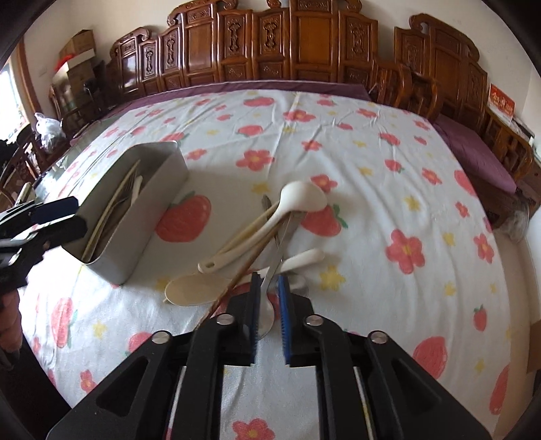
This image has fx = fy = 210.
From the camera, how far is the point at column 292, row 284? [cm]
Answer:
18.8
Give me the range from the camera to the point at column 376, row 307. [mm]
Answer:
169
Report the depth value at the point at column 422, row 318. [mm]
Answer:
153
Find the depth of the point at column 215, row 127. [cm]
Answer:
38.6
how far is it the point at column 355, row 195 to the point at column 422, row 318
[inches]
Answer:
6.7
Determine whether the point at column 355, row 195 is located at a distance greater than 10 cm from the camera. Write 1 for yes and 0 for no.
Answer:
1
